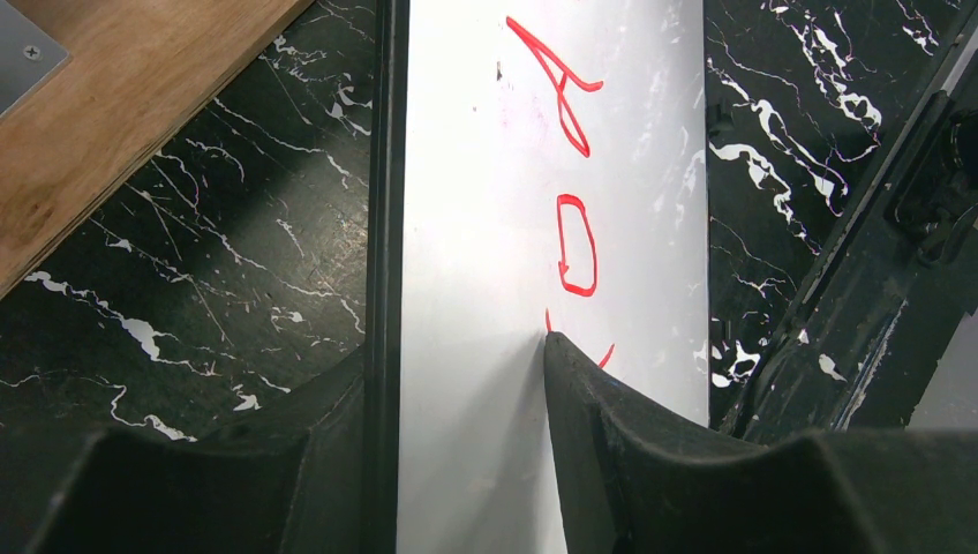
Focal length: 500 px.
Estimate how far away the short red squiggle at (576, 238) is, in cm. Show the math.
Actual size ~ 3.2 cm
Opposite edges: (576, 197), (578, 294)
Apparent size = sqrt((578 - 576)**2 + (294 - 197)**2) = 97 px
Distance from the camera = focal length * actual size / apparent size = 500 * 3.2 / 97 = 16.5 cm
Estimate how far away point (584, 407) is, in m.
0.092
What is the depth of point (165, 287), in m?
0.284
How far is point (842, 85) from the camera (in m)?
0.397
